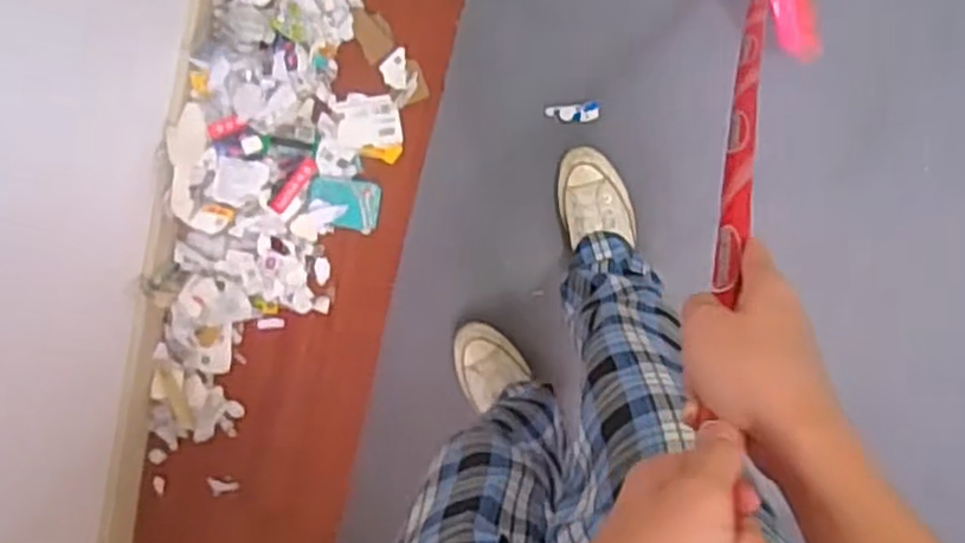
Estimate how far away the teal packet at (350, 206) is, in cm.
128.4
